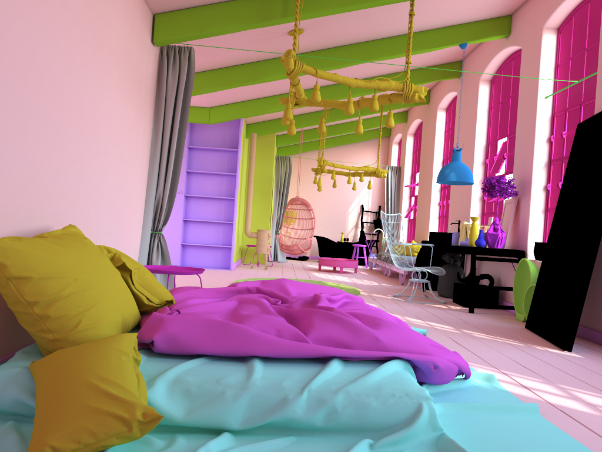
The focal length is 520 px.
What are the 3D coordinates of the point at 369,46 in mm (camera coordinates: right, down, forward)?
(962, -2607, 7322)

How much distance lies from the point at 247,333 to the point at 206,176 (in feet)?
26.4

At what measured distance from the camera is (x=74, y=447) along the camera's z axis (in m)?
1.78

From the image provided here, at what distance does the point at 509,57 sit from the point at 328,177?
815cm

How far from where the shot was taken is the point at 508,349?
4370 mm

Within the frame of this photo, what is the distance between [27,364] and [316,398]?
1.30 m

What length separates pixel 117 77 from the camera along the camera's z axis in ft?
14.0

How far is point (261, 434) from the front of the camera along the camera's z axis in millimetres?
2232

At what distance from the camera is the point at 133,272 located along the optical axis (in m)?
3.09

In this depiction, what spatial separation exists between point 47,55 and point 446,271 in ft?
20.8

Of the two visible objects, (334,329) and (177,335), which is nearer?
(177,335)

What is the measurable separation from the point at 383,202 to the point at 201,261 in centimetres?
712

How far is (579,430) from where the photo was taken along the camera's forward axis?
256cm

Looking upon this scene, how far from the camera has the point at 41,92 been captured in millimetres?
2993

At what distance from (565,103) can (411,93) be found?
220 cm

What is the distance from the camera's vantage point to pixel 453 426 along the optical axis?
2.49 m

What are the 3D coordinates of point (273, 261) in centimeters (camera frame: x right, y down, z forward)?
(-71, 75, 1348)

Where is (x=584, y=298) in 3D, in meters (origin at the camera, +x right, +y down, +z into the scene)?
(2.41, 0.56, 4.42)

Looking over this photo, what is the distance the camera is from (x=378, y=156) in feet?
36.1

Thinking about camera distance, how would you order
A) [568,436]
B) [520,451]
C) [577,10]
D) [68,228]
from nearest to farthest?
[520,451], [568,436], [68,228], [577,10]

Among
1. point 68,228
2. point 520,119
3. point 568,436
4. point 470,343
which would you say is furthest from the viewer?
point 520,119

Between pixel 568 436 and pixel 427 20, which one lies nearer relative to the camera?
pixel 568 436

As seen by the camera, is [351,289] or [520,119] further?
[351,289]
